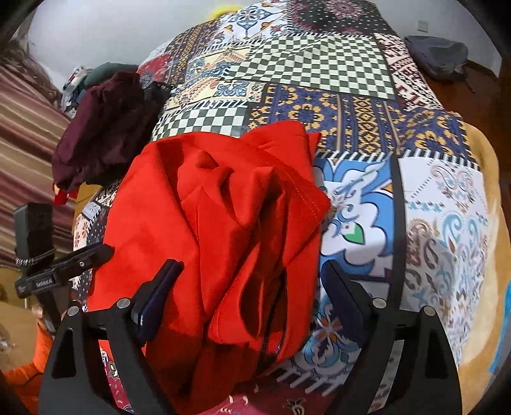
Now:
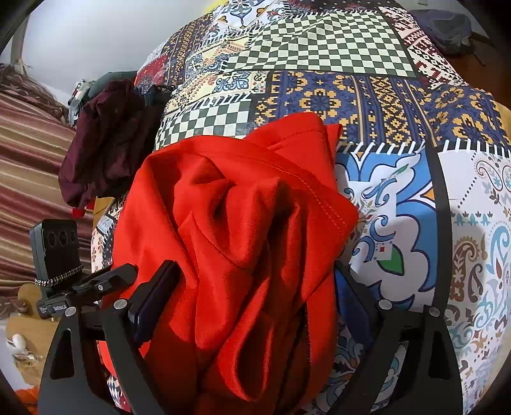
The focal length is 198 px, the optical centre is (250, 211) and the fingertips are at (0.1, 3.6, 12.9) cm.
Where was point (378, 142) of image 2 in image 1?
[352, 151]
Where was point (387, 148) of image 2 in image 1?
[359, 157]
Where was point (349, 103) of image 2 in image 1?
[331, 118]
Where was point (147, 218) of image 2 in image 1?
[149, 197]
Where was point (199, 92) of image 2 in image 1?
[201, 94]
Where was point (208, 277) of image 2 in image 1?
[210, 242]
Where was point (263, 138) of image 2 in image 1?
[256, 139]
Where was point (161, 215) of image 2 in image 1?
[165, 193]
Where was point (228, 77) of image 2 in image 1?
[229, 84]
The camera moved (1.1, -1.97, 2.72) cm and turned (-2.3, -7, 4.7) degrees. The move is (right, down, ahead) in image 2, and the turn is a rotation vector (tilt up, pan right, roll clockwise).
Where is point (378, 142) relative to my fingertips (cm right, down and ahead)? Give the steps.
Same point in image 1: (352, 151)
Lens distortion: too large to triangulate
Depth ≈ 13.2 cm
Right of the camera ≈ 10.7 cm
Down from the camera ≈ -5.8 cm
Offset = (right, down, depth) - fingertips = (10.7, -5.8, 13.2) - (0.1, 3.6, 12.9) = (10.6, -9.4, 0.3) cm
Would closing now pinch that exact spot? no
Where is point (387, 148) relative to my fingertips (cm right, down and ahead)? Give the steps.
Same point in image 1: (359, 157)
Lens distortion: too large to triangulate
Depth ≈ 12.6 cm
Right of the camera ≈ 11.2 cm
Down from the camera ≈ -5.1 cm
Offset = (right, down, depth) - fingertips = (11.2, -5.1, 12.6) - (0.1, 3.6, 12.9) = (11.1, -8.7, -0.3) cm
Would closing now pinch that exact spot? no
